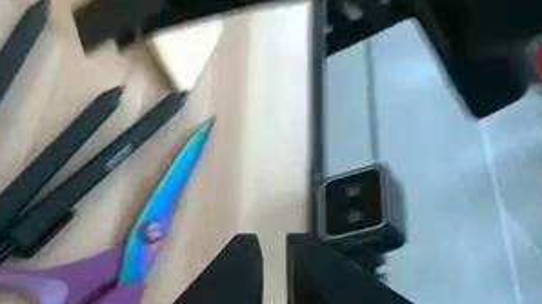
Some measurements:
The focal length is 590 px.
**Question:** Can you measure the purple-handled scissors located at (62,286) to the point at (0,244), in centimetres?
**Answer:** About 2.6 centimeters apart.

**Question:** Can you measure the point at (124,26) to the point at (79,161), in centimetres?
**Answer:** About 8.8 centimeters apart.

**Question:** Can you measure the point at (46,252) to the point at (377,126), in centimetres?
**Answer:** About 243.4 centimeters apart.

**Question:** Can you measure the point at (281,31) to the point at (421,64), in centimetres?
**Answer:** About 299.7 centimeters apart.

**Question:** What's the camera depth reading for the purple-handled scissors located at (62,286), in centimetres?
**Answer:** Close to 20.5 centimeters.

